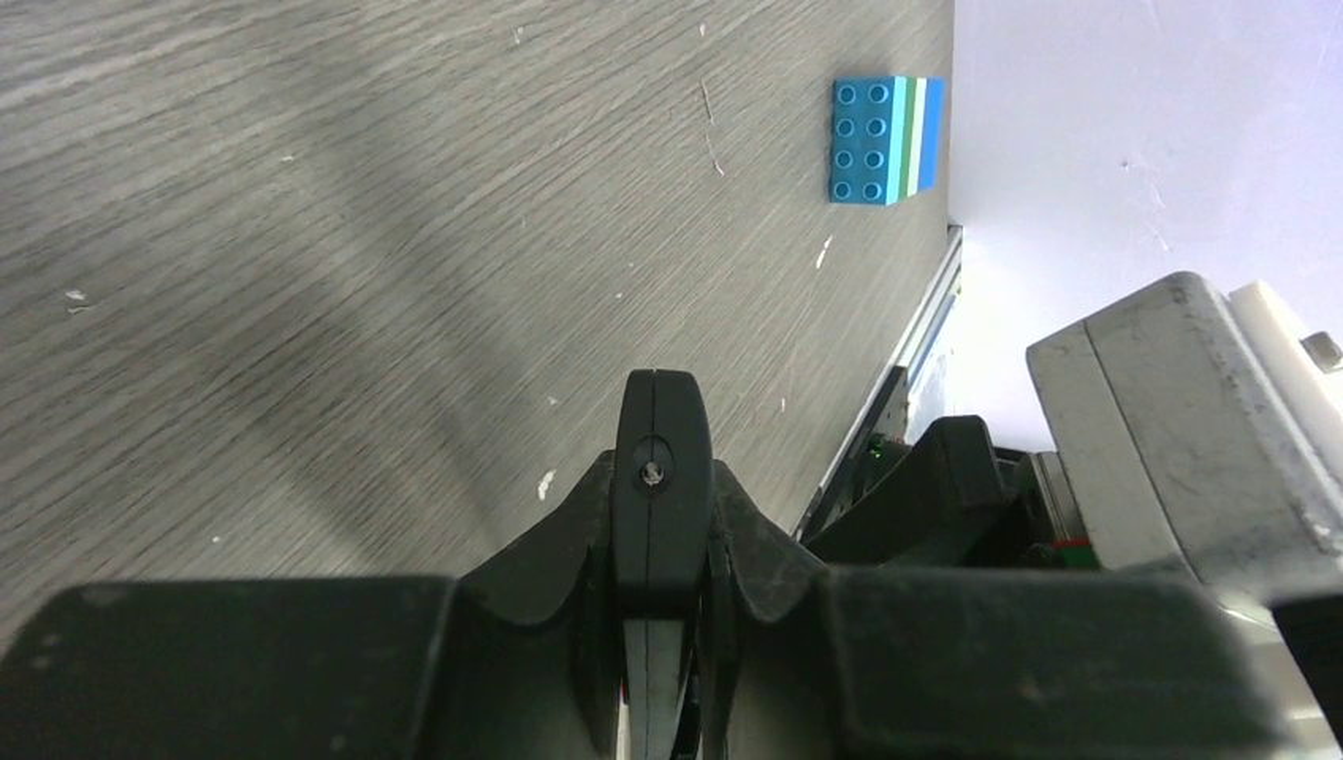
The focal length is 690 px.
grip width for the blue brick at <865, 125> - 3.5 centimetres
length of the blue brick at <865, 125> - 6.2 centimetres
